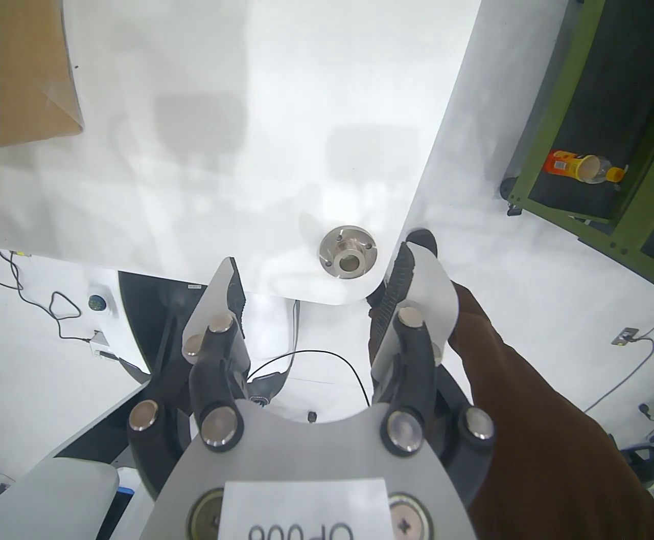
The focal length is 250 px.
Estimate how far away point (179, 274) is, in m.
0.267
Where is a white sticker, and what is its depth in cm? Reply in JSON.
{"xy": [307, 505], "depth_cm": 4.3}
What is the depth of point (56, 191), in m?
0.220
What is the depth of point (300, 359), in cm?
121.1
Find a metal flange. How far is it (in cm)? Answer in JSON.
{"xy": [348, 252], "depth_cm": 22.3}
